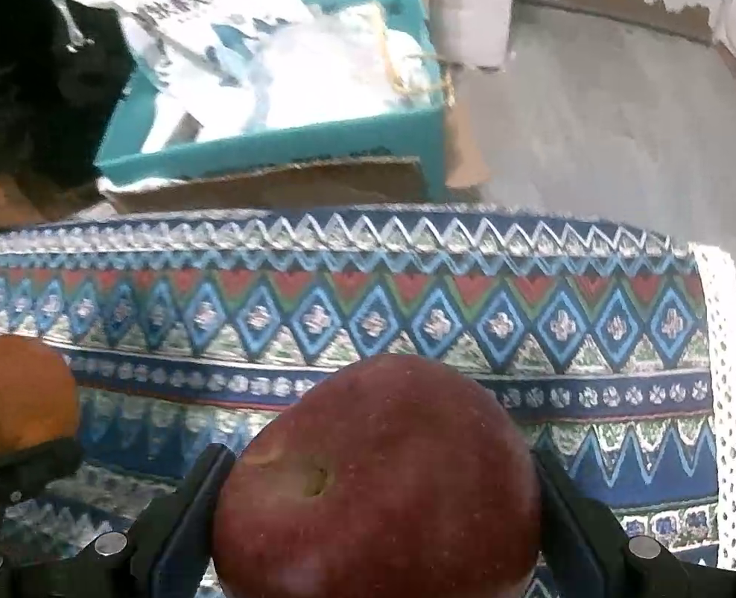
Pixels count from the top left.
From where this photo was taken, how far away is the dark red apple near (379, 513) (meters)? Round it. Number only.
0.07
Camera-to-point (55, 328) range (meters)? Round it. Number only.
0.29
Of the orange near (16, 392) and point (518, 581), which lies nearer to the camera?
point (518, 581)
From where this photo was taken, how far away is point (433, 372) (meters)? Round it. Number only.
0.10
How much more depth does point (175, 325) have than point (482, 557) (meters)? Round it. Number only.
0.21
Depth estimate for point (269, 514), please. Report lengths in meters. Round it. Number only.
0.08
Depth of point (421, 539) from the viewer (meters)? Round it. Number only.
0.07
